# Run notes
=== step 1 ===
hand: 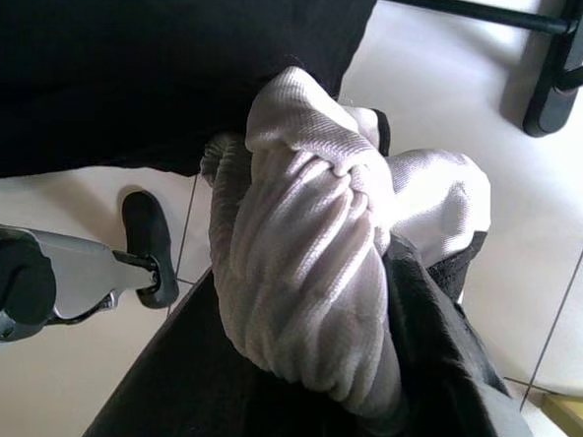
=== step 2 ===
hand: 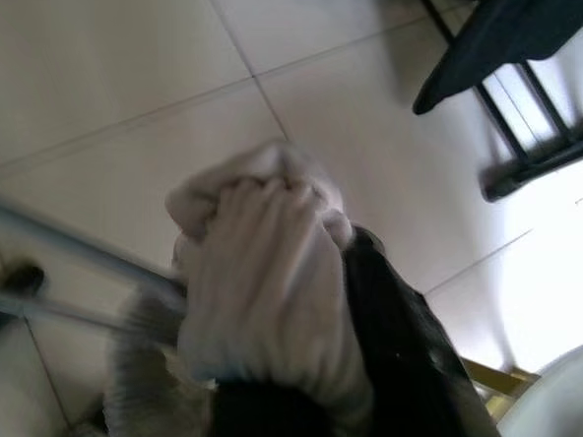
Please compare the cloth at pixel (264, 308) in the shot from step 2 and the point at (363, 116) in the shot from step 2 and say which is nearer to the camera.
The cloth at pixel (264, 308) in the shot from step 2
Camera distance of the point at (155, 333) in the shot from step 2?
Approx. 11.0 centimeters
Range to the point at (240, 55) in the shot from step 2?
Approx. 87.9 centimeters
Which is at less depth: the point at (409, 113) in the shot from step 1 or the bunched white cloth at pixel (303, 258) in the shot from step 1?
The bunched white cloth at pixel (303, 258) in the shot from step 1
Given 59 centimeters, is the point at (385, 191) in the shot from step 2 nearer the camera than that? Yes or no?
No
